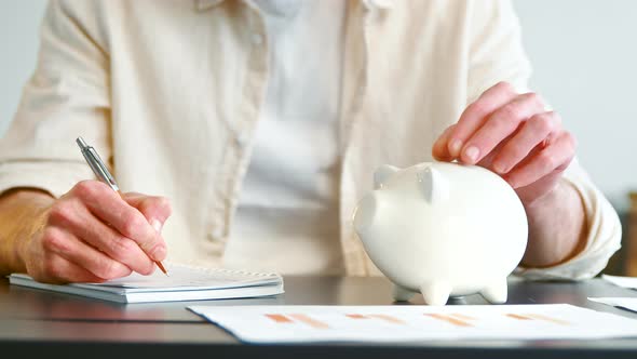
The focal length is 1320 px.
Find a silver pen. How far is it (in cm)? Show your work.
Pixel: (103, 174)
Edge pixels: (79, 137), (167, 274)
Span in the image = sqrt((167 - 79)^2 + (274 - 137)^2) = 163 px
True span ≈ 14.0 cm
Distance = focal length * true span / span in the image = 1320 * 14.0 / 163 = 113.4 cm
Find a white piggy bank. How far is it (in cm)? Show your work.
Pixel: (443, 229)
Edge pixels: (354, 212), (525, 247)
Span in the image = sqrt((525 - 354)^2 + (247 - 212)^2) = 175 px
True span ≈ 13.2 cm
Distance = focal length * true span / span in the image = 1320 * 13.2 / 175 = 99.6 cm
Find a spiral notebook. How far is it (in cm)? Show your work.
Pixel: (171, 286)
Edge pixels: (11, 283), (281, 283)
Span in the image = 281 - 11 = 270 px
True span ≈ 21.3 cm
Distance = focal length * true span / span in the image = 1320 * 21.3 / 270 = 104.1 cm
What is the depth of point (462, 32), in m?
1.564
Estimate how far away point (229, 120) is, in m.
1.576
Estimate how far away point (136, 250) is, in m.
1.053
